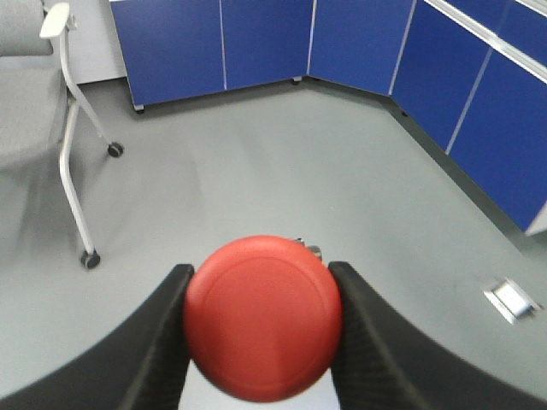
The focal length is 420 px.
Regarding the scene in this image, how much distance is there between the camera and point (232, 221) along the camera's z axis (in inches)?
56.33

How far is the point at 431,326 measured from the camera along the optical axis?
1182 mm

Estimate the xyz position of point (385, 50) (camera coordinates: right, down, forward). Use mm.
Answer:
(495, -550, 1720)

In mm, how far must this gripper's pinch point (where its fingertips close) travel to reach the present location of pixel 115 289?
1241

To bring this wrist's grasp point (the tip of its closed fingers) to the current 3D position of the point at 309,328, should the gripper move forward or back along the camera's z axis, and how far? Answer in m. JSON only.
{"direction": "back", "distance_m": 0.020}

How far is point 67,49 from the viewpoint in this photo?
1.231m

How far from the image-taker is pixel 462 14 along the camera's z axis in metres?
1.364

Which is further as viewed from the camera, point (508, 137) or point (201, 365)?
point (508, 137)

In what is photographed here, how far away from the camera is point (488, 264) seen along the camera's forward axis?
51.72 inches

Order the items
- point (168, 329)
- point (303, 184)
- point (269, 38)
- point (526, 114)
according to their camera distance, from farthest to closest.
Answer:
point (269, 38) > point (303, 184) > point (526, 114) > point (168, 329)

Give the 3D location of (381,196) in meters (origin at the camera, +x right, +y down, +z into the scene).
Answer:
(0.424, 0.035, 1.522)

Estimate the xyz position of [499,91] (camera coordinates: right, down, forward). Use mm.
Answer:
(719, -289, 1299)

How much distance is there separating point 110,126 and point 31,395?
1.870m

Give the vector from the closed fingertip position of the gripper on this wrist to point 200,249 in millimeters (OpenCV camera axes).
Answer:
(-202, 173, 1228)

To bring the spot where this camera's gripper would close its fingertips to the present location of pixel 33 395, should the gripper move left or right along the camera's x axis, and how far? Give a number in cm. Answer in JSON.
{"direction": "left", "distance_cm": 3.3}

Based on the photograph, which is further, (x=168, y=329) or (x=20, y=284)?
(x=20, y=284)

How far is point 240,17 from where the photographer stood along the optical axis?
165.2 cm

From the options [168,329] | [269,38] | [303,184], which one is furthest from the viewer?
[269,38]

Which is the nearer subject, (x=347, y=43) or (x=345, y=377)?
(x=345, y=377)

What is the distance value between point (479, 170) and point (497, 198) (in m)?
0.113

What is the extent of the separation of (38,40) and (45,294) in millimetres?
745

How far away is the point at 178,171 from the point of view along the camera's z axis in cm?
160.8

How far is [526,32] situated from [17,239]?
1640mm

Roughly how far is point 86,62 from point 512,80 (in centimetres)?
166.7

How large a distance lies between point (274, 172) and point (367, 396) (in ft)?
5.006

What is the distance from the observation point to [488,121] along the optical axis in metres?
1.365

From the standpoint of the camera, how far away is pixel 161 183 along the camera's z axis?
1.563m
